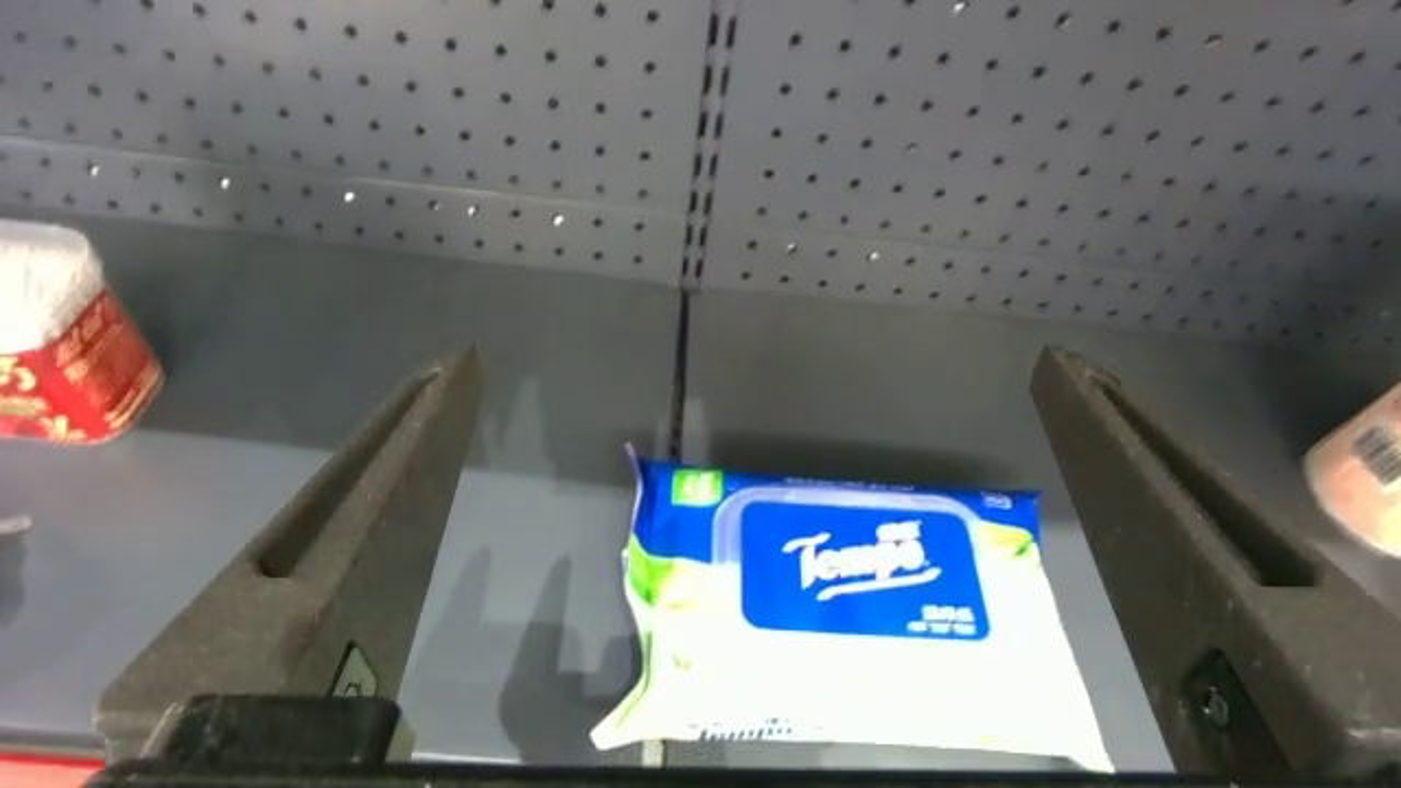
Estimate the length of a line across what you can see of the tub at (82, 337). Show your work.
True size ~ 9.6 cm
Endpoints: (82, 235), (82, 443)
Apparent size = 443 - 235 = 208 px
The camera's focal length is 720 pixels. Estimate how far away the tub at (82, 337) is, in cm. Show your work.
Distance from the camera = focal length * true size / apparent size = 720 * 9.6 / 208 = 33.2 cm
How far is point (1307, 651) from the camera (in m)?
0.067
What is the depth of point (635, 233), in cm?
44.3
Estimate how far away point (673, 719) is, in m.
0.261
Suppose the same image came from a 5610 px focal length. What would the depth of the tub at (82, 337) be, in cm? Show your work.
Distance from the camera = focal length * true size / apparent size = 5610 * 9.6 / 208 = 258.9 cm
